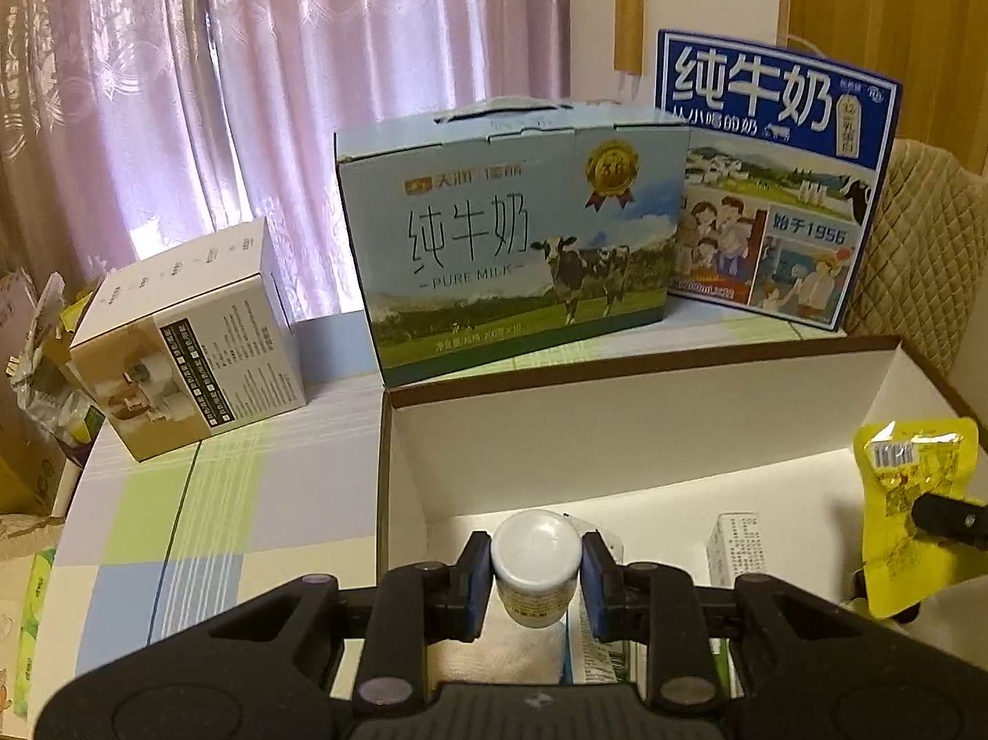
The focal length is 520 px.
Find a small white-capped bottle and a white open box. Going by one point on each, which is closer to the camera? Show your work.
Small white-capped bottle: pixel (536, 556), depth ≈ 12.6 cm
White open box: pixel (621, 421), depth ≈ 29.9 cm
Comparison: 12.6 < 29.9
Closer to the camera: small white-capped bottle
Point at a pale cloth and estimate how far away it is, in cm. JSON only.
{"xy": [497, 653], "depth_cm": 21.8}
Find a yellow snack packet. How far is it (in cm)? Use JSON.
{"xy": [911, 511], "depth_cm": 20.5}
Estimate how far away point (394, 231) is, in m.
0.338
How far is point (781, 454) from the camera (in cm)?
35.6
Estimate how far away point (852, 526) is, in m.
0.324
